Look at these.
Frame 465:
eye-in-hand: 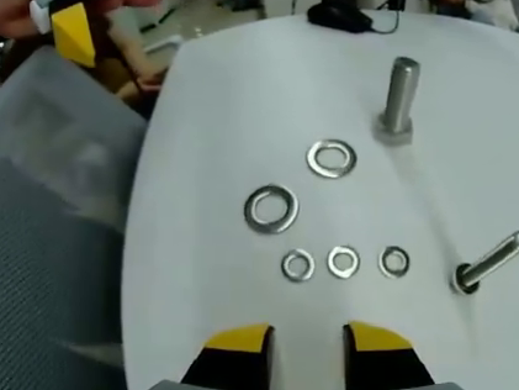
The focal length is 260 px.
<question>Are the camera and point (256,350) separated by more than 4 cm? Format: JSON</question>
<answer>{"value": true}</answer>
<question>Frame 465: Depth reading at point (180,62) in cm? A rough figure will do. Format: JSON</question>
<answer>{"value_cm": 35}</answer>
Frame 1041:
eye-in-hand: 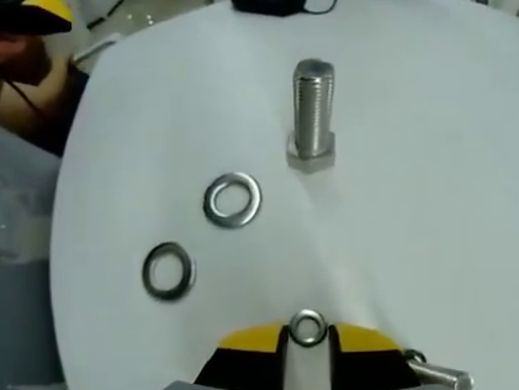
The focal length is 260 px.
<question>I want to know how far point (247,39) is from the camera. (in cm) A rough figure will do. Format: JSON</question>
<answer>{"value_cm": 25}</answer>
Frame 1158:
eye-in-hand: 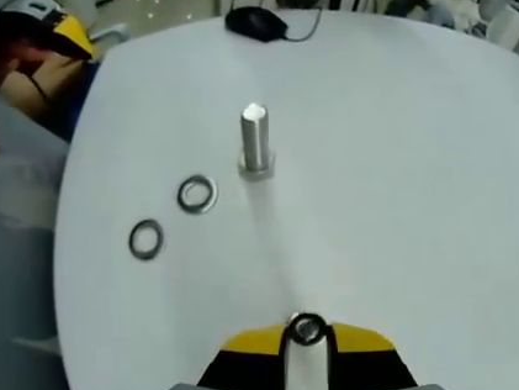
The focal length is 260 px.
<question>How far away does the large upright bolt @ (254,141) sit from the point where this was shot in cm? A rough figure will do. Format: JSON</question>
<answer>{"value_cm": 19}</answer>
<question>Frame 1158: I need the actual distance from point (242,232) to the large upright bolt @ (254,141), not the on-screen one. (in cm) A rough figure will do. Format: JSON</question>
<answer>{"value_cm": 7}</answer>
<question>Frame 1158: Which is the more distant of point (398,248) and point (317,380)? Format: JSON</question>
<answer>{"value": "point (398,248)"}</answer>
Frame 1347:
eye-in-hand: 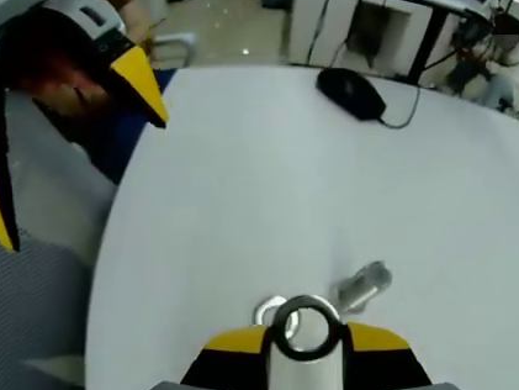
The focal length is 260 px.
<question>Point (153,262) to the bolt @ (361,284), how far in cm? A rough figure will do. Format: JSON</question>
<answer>{"value_cm": 17}</answer>
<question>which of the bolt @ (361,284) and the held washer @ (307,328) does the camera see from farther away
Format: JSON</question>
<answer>{"value": "held washer"}</answer>
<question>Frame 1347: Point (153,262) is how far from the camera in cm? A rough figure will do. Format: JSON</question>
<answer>{"value_cm": 21}</answer>
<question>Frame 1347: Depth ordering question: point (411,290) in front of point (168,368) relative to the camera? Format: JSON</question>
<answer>{"value": false}</answer>
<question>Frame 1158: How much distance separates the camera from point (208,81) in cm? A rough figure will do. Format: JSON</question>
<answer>{"value_cm": 30}</answer>
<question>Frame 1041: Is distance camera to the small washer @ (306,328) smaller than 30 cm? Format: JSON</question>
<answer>{"value": true}</answer>
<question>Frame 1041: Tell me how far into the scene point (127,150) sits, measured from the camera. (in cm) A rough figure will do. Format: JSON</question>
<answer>{"value_cm": 20}</answer>
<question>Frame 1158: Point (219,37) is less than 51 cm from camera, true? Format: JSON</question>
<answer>{"value": true}</answer>
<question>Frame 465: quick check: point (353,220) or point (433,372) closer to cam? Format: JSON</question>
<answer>{"value": "point (433,372)"}</answer>
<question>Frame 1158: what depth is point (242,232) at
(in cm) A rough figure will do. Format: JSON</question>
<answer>{"value_cm": 20}</answer>
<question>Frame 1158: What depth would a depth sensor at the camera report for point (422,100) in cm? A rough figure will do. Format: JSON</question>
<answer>{"value_cm": 28}</answer>
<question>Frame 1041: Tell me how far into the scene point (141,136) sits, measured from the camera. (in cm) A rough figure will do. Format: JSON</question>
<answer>{"value_cm": 20}</answer>
